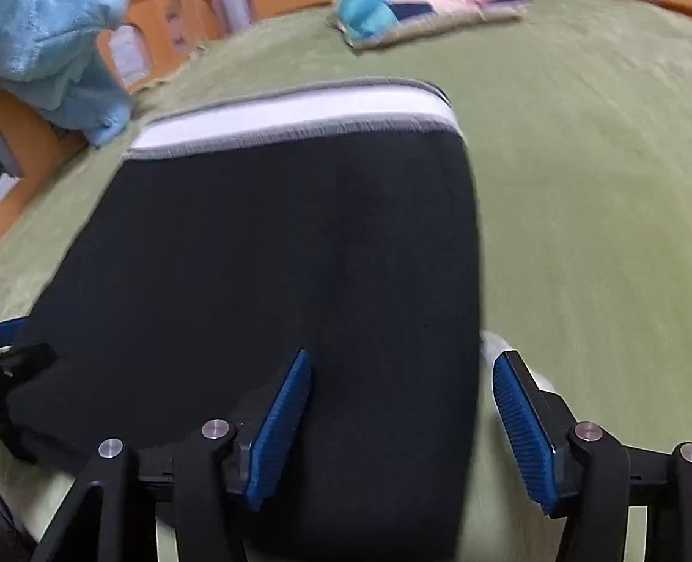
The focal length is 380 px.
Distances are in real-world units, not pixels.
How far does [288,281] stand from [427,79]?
349 millimetres

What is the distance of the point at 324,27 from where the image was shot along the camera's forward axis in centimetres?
75.7

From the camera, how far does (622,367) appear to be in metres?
0.135

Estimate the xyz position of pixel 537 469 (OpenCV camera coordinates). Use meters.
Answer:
(0.040, 0.043, 0.068)

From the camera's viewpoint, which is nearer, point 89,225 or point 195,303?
point 195,303

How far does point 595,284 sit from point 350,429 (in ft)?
0.476

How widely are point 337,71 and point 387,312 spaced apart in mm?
458

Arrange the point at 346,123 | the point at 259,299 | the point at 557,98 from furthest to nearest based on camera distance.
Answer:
the point at 557,98 > the point at 346,123 > the point at 259,299

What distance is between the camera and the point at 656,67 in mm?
330

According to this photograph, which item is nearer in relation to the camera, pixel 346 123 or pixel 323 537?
pixel 323 537

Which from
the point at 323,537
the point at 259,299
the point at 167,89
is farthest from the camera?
the point at 167,89

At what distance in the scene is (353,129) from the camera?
200mm

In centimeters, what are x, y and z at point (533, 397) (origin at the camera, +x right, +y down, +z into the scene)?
(4.7, 3.1, 8.5)

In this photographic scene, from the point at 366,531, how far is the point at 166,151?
0.881ft

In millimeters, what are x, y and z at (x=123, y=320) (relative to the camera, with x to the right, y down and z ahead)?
(-122, 22, 179)

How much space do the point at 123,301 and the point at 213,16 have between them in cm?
122.0

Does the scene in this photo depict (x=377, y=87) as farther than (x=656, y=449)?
Yes

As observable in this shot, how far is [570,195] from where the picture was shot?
0.699 feet

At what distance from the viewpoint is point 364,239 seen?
0.160m

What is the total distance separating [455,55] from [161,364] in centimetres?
50.0

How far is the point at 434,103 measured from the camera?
0.652 ft

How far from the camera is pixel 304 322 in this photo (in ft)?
0.483

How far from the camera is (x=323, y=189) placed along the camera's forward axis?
0.183m
